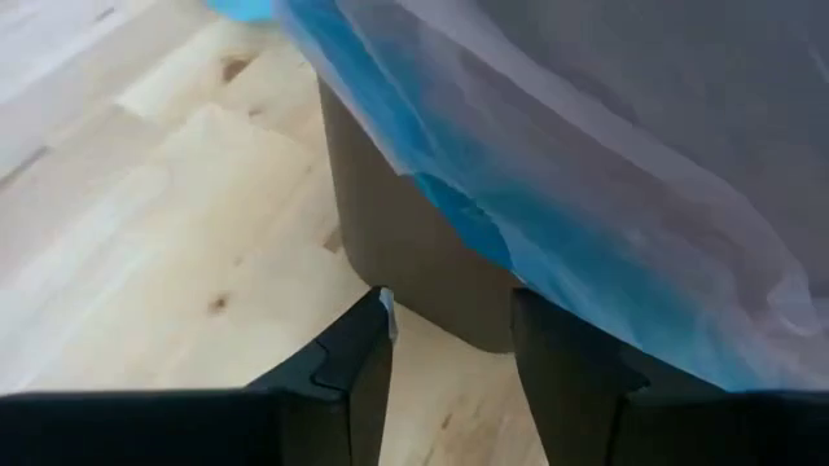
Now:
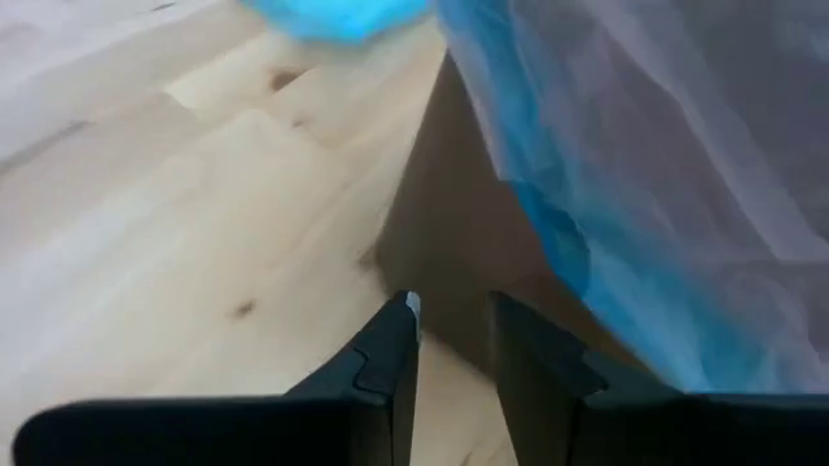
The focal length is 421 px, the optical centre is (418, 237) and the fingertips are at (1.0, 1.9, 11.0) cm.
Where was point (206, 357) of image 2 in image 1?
[192, 350]
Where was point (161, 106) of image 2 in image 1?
[115, 119]
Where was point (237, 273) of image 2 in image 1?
[213, 269]
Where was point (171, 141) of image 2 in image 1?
[131, 152]
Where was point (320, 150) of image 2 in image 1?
[278, 137]
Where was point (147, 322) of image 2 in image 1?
[133, 325]
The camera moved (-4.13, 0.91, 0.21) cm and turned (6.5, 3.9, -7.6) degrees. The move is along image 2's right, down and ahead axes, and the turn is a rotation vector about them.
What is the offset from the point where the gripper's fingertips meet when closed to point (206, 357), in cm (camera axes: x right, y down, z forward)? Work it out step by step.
Match in image 1: (192, 350)
Lens distortion: small
Without the rotation = (192, 350) rotated by (-6.5, -3.9, 7.6) degrees = (127, 373)
Disparity in x = 127 − 206 = -79 px
Pixels from centre = 127 − 418 = -291 px
Depth = (focal length × move right − pixels from centre × move ahead) ÷ disparity = (421 × (-4.13) − (-291) × 0.21) ÷ (-79) = (-1738.73 − (-61.11)) ÷ (-79) = -1677.62 ÷ (-79) = 21.2 cm
Right of the camera = (x − centre x) × depth ÷ focal length = (206 − 418) × 21.2 ÷ 421 = -10.7 cm
Down from the camera = (y − centre y) × depth ÷ focal length = (357 − 237) × 21.2 ÷ 421 = 6.0 cm
From the fingertips = (right, down, depth) − fingertips = (-10.7, 6.0, 21.2) − (1.0, 1.9, 11.0) = (-11.7, 4.1, 10.2) cm
Would closing now pinch that exact spot? no
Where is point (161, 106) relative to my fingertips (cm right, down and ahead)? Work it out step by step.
Match in image 1: (115, 119)
Lens distortion: small
Without the rotation = (115, 119) rotated by (-6.5, -3.9, 7.6) degrees = (96, 123)
Disparity in x = 96 − 161 = -65 px
Pixels from centre = 96 − 418 = -322 px
Depth = (focal length × move right − pixels from centre × move ahead) ÷ disparity = (421 × (-4.13) − (-322) × 0.21) ÷ (-65) = (-1738.73 − (-67.62)) ÷ (-65) = -1671.11 ÷ (-65) = 25.7 cm
Right of the camera ≈ -15.9 cm
Down from the camera ≈ -8.1 cm
From the fingertips = (right, down, depth) − fingertips = (-15.9, -8.1, 25.7) − (1.0, 1.9, 11.0) = (-16.9, -10.0, 14.7) cm
Would closing now pinch that exact spot? no
